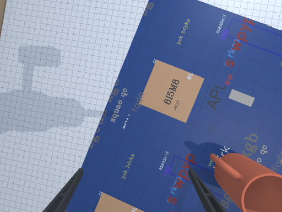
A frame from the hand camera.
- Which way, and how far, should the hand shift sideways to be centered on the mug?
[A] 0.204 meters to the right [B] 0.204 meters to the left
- A
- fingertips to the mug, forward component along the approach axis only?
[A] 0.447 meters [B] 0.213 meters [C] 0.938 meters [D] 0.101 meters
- D
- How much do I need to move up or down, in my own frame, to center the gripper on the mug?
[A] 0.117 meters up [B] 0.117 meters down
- B
